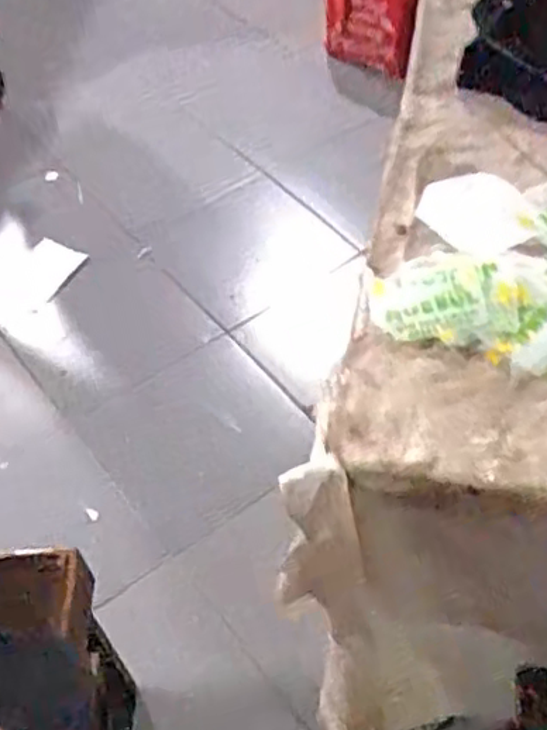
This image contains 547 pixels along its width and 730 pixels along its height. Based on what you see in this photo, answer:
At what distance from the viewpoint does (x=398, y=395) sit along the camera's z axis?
56.0 centimetres

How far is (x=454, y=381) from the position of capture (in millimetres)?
567

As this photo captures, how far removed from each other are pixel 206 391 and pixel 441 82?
1.162m

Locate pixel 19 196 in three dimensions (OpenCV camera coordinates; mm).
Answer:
(-626, -409, 2131)

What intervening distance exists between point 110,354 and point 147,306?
5.36 inches

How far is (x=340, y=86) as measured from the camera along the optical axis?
2.459m

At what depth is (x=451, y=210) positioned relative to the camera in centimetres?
68.8

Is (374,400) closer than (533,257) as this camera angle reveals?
Yes

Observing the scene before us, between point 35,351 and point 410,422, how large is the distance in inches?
58.38

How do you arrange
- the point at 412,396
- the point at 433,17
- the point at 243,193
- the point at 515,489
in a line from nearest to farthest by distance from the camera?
the point at 515,489 → the point at 412,396 → the point at 433,17 → the point at 243,193

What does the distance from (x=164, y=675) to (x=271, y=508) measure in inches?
13.90

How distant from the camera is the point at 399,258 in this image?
0.650 metres

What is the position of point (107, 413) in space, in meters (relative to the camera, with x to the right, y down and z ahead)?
(-0.365, 0.111, 1.850)

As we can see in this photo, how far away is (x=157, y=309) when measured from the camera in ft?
6.211

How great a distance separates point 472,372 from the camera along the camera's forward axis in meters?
0.570

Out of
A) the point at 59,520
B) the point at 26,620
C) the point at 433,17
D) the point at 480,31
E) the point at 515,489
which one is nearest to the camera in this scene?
the point at 515,489

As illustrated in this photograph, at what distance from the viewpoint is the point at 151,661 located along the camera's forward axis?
1450 millimetres

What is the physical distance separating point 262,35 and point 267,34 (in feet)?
0.064

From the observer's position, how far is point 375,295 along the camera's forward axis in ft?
2.058

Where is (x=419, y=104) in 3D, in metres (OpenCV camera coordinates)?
(0.135, -0.236, 0.781)

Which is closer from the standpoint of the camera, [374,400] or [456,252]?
[374,400]

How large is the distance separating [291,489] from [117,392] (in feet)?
4.551

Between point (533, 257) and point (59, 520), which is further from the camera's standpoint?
point (59, 520)
